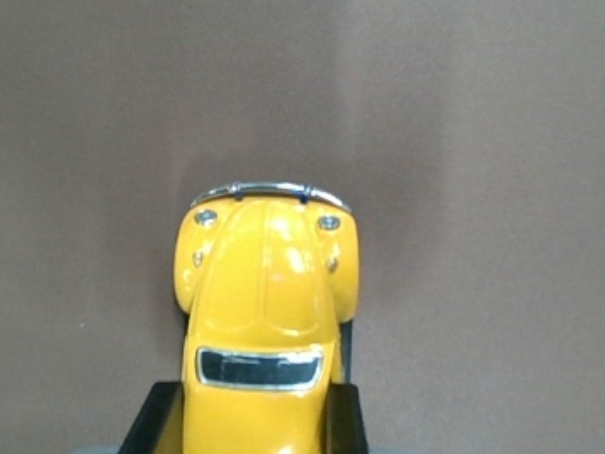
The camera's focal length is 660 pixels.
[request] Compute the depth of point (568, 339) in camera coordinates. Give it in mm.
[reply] 186 mm
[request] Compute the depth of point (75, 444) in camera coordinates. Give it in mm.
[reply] 189 mm
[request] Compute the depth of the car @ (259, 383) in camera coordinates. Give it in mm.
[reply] 156 mm
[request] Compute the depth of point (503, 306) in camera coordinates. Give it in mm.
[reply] 184 mm
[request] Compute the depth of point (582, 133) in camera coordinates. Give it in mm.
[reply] 177 mm
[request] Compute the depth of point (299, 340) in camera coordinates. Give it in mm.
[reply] 159 mm
